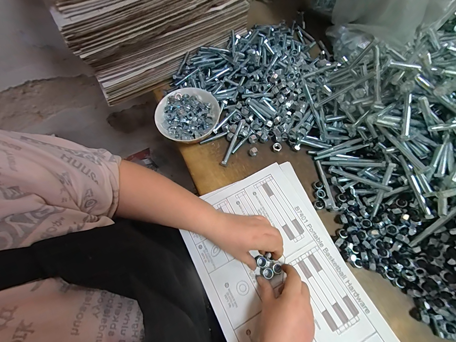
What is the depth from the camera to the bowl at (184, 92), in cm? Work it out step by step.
Edge pixels: (154, 116), (220, 116)
True size across the line of sight ≈ 14.2 cm
Size in pixels = 220 - 154 = 66 px
Focal length ≈ 200 px
Depth = focal length · true size / size in pixels = 200 · 14.2 / 66 = 43.0 cm
